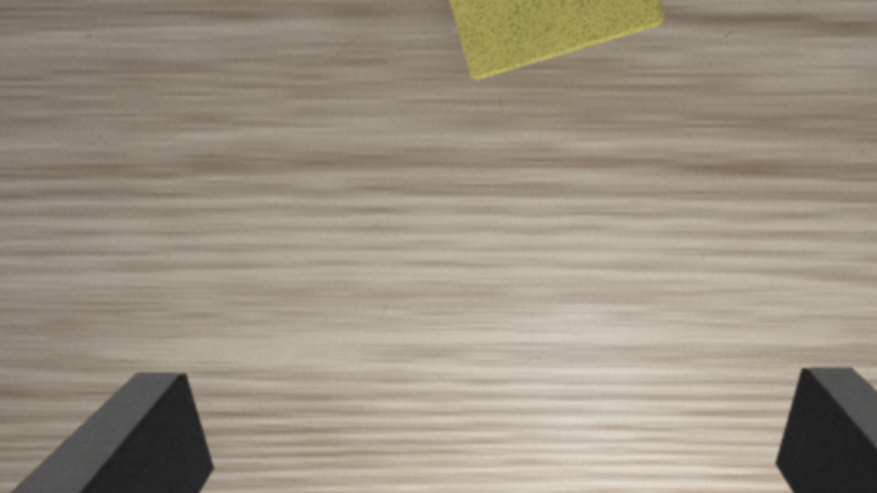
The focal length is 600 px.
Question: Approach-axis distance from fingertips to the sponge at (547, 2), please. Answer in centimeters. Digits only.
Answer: 22.2

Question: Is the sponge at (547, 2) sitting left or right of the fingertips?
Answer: right

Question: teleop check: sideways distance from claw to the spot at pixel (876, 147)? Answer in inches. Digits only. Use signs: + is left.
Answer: -8.3

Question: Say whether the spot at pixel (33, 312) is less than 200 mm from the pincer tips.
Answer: No

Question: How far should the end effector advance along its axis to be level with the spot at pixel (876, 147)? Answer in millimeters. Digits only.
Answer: 249

